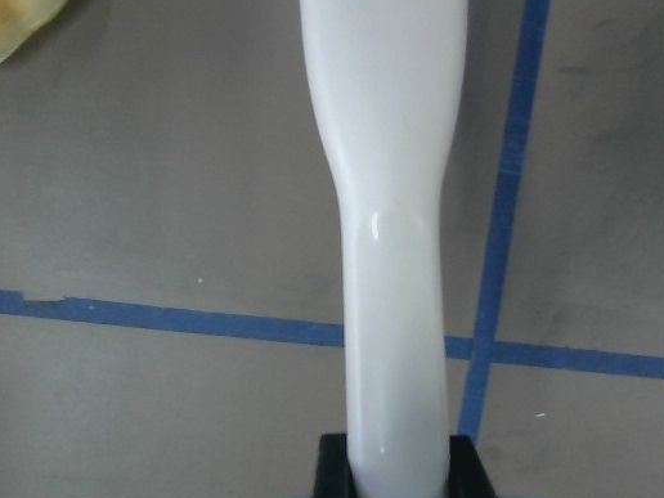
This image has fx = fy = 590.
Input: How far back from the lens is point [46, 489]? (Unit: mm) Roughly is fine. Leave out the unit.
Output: 260
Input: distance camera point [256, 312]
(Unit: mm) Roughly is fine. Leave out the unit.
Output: 248
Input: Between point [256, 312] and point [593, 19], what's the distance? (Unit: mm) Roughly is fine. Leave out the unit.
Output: 179
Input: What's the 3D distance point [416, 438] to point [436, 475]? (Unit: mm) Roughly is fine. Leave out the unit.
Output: 10
